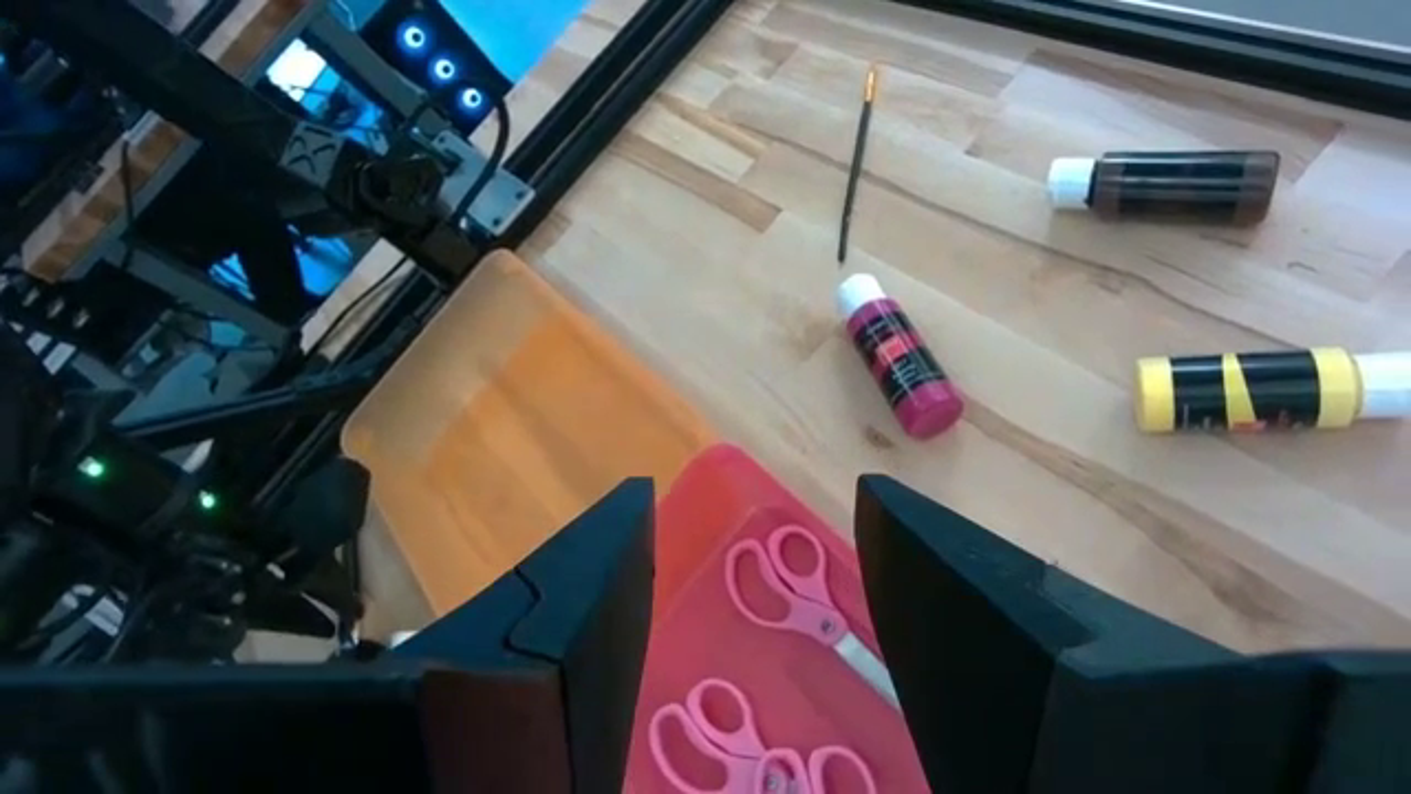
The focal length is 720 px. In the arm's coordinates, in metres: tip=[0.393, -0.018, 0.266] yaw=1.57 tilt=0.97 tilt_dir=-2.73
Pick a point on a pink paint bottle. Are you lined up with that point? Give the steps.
Pink paint bottle: at (922, 398)
Spot straight below the gripper: (1037, 688)
Gap right in the image ≈ -0.023 m
Gap up in the image ≈ 0.135 m
Image right, in the arm's axes = (cos(yaw), sin(yaw)) = (cos(1.57), sin(1.57)) = (0.001, 1.000)
Image up, in the arm's axes = (-sin(yaw), cos(yaw)) = (-1.000, 0.001)
Move = gap right × image right + gap up × image up = -0.023 × (0.001, 1.000) + 0.135 × (-1.000, 0.001) = (-0.135, -0.023) m
Target = tip + move = (0.393, -0.018) + (-0.135, -0.023) = (0.258, -0.041) m
Length of the move = √((-0.135)² + (-0.023)²) = 0.137 m
Lined up (within 0.02 m)? 0.137 ≥ 0.02, so no
